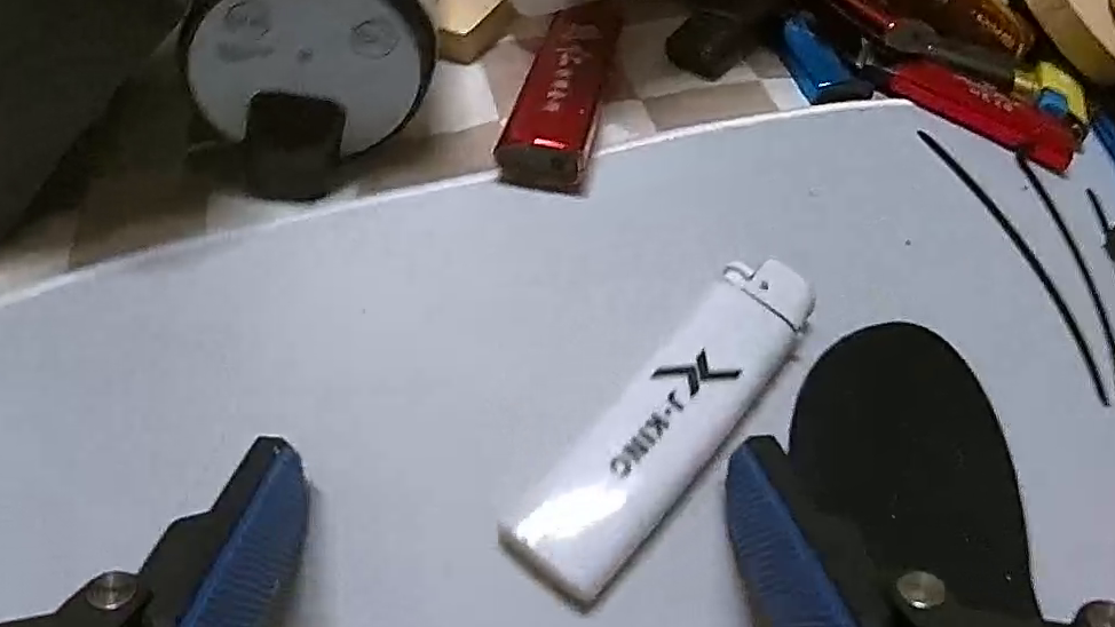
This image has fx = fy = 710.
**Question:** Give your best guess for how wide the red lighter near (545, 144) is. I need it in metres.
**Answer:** 0.020 m

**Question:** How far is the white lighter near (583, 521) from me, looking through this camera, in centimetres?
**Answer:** 11.4 cm

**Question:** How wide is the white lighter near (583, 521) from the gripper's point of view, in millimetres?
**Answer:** 21 mm

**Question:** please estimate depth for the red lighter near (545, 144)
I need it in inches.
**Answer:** 6.3 in

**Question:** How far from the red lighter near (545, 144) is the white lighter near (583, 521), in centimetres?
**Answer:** 8.5 cm

